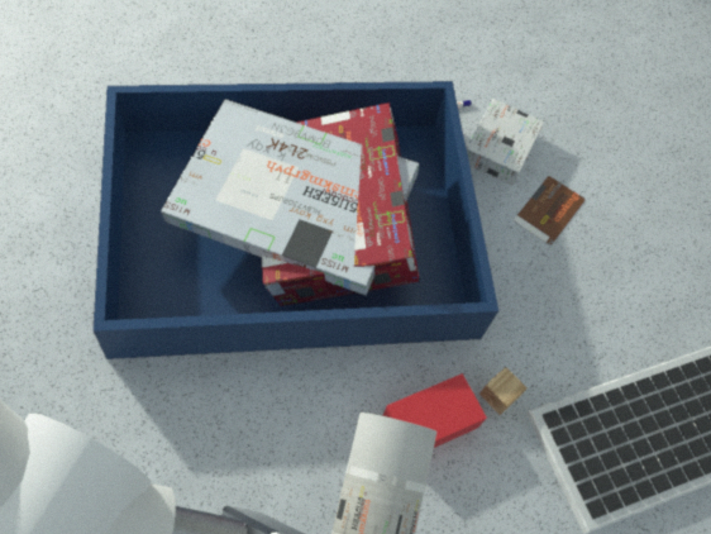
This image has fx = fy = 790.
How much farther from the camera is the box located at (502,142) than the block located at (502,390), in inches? 6.0 inches.
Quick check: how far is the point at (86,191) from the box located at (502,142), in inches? 19.5 inches.
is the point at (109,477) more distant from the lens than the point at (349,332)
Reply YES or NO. NO.
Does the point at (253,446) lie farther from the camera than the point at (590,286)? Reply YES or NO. NO.
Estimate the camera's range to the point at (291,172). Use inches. 33.3 inches.
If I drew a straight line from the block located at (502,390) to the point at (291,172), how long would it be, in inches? 12.5 inches.
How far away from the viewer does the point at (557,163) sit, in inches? 39.3 inches.
